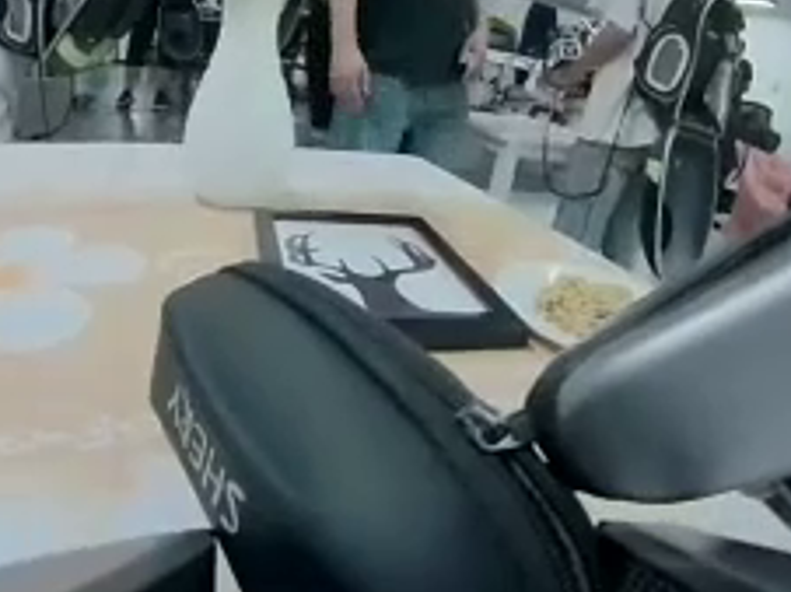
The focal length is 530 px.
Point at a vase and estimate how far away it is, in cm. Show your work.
Location: (239, 141)
Opposite edges: (197, 89), (285, 89)
Apparent span = 285 - 197 = 88 px
Physical span: about 7.6 cm
Distance from the camera = focal length * physical span / apparent span = 530 * 7.6 / 88 = 45.8 cm
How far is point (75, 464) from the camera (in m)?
0.175
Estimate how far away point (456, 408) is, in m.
0.099
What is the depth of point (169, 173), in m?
0.535
